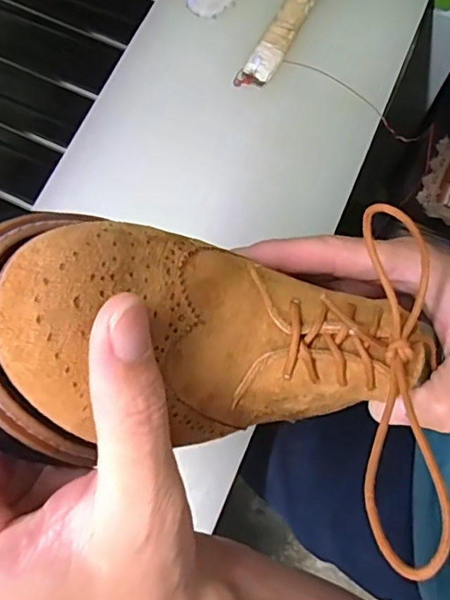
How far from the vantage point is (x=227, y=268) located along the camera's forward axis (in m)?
0.224

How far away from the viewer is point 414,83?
73.0 centimetres

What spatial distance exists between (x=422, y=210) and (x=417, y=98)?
191 mm

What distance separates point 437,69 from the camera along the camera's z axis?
22.27 inches

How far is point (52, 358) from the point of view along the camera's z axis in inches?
6.80

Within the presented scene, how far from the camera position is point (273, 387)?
23.0 cm

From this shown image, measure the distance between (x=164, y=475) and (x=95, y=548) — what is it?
0.031 metres

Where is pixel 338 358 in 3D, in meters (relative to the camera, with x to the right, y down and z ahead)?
(0.047, 0.021, 0.223)

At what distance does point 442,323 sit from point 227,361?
0.393 feet

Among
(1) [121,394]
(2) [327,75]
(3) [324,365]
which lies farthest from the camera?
(2) [327,75]

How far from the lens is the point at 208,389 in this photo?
0.727 ft

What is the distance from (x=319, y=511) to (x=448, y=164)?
435 mm

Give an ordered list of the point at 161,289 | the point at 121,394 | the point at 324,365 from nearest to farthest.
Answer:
the point at 121,394
the point at 161,289
the point at 324,365

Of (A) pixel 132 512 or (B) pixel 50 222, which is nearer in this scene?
(A) pixel 132 512

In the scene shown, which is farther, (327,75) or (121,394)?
(327,75)

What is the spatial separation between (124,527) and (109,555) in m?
0.011

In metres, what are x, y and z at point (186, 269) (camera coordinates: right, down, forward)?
(-0.014, -0.014, 0.211)

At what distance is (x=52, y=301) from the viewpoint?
16.9 centimetres

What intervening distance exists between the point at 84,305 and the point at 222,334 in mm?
61

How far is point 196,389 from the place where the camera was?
0.219 metres

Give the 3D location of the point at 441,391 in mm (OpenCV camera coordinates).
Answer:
(100, 39, 252)

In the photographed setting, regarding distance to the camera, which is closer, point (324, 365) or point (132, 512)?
point (132, 512)
